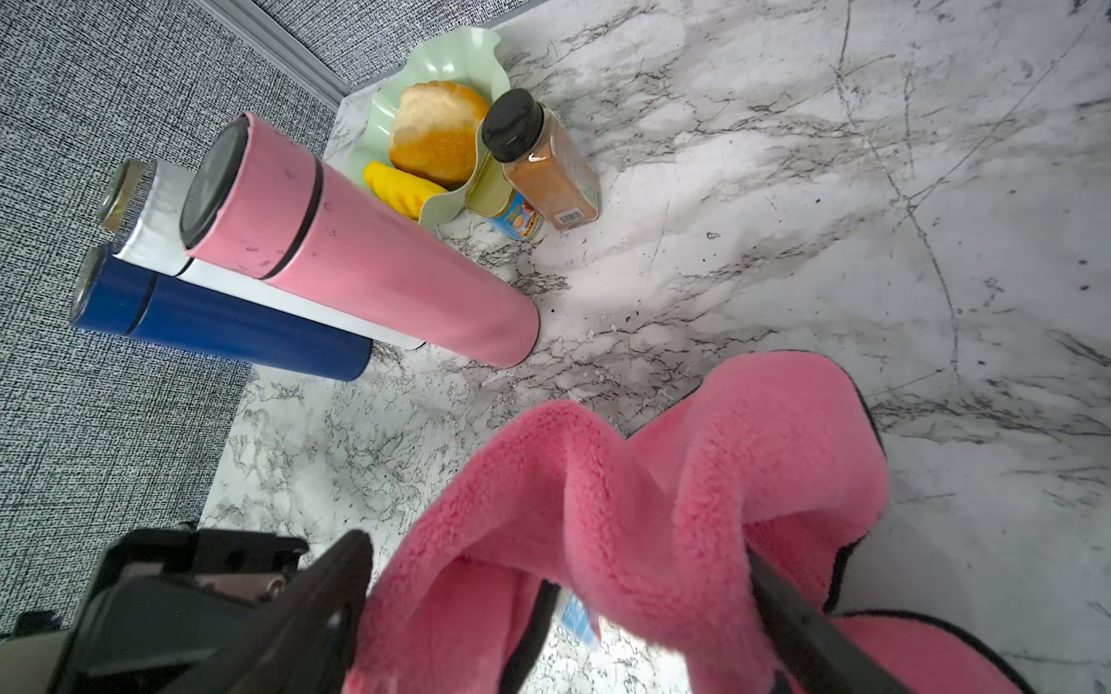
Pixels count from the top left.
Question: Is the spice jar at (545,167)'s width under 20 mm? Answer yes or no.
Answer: No.

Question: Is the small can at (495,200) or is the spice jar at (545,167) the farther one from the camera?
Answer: I think the small can.

